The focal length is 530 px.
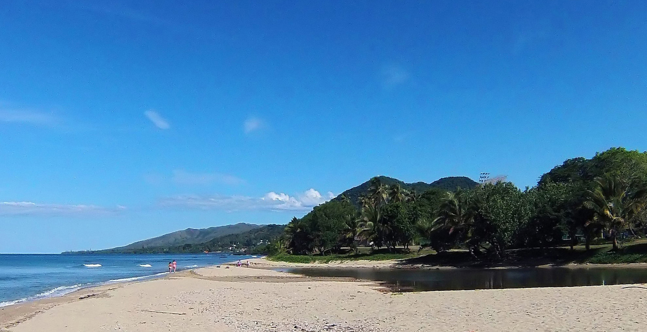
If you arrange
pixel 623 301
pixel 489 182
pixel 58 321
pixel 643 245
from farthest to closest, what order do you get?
pixel 489 182, pixel 643 245, pixel 58 321, pixel 623 301

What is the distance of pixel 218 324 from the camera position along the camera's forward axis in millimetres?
17745

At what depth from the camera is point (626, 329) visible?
11750 millimetres

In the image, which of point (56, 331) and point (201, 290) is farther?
point (201, 290)

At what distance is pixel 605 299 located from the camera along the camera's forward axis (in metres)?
17.2

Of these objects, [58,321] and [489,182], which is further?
[489,182]

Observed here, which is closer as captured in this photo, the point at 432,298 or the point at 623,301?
the point at 623,301

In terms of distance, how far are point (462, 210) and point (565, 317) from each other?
42.3 m

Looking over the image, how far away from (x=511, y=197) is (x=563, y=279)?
2328cm

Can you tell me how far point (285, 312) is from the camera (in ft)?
66.6

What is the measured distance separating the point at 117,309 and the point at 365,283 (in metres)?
16.6

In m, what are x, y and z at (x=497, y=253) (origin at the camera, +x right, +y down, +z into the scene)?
(18.03, 9.06, 53.26)

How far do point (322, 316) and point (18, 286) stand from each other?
121ft

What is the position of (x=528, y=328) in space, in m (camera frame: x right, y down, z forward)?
(5.17, 4.10, 12.91)

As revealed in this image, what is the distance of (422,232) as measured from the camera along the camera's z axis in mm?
65632

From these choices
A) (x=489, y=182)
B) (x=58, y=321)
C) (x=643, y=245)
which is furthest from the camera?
(x=489, y=182)

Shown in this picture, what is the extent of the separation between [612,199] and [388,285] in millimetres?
25568

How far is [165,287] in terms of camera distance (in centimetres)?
3758

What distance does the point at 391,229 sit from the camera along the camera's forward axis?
76.4 metres

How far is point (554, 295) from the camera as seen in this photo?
1963 cm

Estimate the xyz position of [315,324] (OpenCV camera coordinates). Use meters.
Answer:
(-0.19, 4.89, 16.74)

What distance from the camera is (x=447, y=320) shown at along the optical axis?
15513 millimetres

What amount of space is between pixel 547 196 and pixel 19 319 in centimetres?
4741
